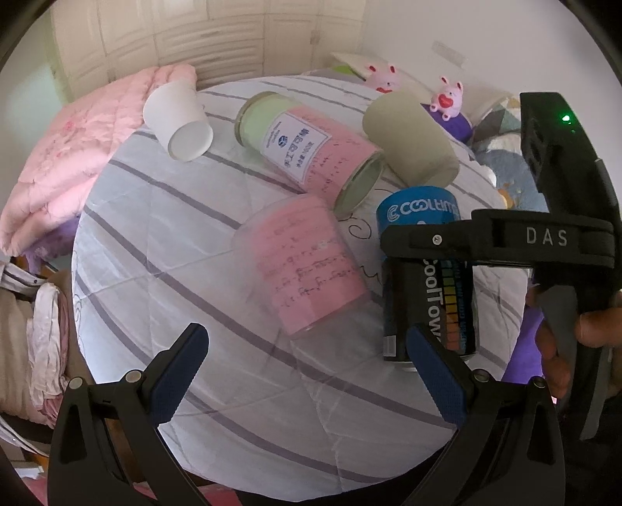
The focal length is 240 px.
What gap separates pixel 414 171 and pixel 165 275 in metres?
0.232

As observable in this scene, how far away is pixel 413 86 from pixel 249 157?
1.339m

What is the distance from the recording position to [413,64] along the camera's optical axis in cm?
102.6

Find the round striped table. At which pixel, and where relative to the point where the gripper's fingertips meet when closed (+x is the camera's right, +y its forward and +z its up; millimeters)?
(163, 241), offset (-118, 44, 46)

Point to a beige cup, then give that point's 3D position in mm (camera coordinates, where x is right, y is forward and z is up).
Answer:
[412,144], at (101, 193, 105)

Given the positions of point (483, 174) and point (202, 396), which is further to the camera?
point (483, 174)

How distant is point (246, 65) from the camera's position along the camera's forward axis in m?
1.356

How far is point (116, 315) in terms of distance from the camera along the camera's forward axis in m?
0.139

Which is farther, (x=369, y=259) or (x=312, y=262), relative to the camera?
(x=369, y=259)

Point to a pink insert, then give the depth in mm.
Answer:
(307, 265), 120 mm

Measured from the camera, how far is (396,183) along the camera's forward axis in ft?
0.756

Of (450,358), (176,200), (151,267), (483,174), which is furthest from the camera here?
(483,174)

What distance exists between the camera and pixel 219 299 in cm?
15.8

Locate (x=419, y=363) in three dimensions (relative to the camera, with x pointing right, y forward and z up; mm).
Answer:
(51, 92, -49)

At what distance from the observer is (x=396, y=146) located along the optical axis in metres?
0.207

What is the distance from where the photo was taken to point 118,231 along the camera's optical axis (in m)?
0.174

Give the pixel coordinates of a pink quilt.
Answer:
(78, 148)

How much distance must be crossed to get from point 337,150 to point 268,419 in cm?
18.6

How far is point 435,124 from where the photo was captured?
201mm

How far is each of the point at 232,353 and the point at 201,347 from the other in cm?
4.6

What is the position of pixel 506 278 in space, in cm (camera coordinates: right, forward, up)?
(21.7, 19.0, -2.4)

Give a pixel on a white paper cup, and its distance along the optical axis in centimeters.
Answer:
(179,121), 18.2 centimeters
